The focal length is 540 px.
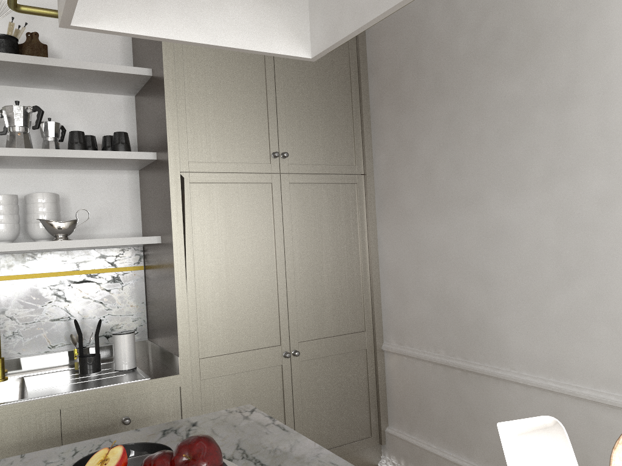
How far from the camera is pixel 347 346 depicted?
2.66m

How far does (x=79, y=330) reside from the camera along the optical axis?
2.35 m

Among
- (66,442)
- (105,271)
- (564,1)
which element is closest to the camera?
(564,1)

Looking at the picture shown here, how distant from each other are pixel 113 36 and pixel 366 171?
1417 mm

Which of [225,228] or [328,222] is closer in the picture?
[225,228]

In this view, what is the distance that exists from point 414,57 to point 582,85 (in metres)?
0.86

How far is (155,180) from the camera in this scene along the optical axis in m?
2.41

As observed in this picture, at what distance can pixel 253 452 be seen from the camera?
3.80 ft

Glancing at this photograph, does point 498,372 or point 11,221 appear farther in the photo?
point 11,221

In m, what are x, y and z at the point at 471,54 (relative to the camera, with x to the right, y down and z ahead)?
(0.64, -0.72, 2.16)

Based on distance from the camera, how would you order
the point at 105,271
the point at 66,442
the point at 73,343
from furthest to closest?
the point at 105,271
the point at 73,343
the point at 66,442

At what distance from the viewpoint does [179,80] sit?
2283mm

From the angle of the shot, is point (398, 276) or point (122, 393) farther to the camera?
point (398, 276)

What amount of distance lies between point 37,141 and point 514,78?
6.77ft

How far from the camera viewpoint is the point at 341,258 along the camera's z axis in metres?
2.67

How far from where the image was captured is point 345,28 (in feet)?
2.71

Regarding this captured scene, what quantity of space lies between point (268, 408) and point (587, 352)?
1.35 metres

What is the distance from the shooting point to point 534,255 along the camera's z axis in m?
1.95

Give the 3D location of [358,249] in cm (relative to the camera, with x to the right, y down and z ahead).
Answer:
(24, 8, 272)

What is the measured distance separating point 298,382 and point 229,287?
1.85ft

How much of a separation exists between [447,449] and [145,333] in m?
1.52

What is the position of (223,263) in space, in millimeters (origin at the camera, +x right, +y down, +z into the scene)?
(-382, 132, 2361)

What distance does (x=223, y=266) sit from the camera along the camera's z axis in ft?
7.74
